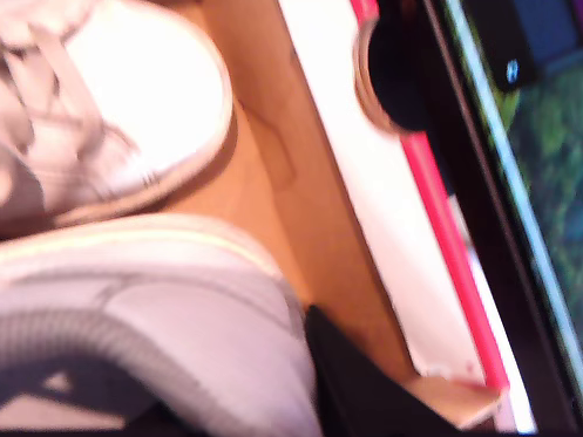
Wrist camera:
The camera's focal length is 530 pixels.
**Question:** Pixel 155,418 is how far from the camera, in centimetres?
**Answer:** 8.1 centimetres from the camera.

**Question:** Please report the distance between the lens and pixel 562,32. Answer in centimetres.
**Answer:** Close to 15.4 centimetres.

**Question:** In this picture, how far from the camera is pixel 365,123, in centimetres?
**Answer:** Maybe 18.6 centimetres.

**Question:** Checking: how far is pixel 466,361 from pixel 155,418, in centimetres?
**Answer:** Best guess: 13.0 centimetres.

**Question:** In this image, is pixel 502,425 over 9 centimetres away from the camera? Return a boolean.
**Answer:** True

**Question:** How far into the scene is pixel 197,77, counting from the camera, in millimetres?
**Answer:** Close to 214 millimetres.

